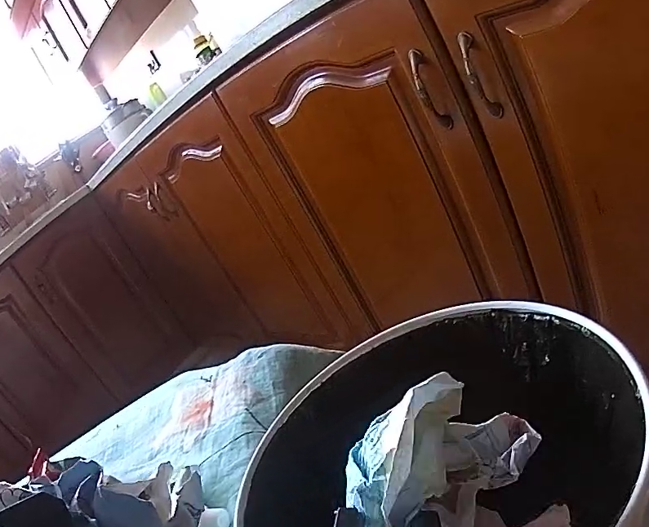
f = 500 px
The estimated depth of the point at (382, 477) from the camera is 0.4 ft.
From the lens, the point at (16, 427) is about 4.4 ft away.
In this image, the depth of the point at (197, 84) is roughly 2.9 ft.
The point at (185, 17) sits 5.4 ft from the camera.
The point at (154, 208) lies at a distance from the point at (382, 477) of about 4.3 ft.
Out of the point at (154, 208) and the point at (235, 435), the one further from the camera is the point at (154, 208).
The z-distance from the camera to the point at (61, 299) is 4.9 ft.
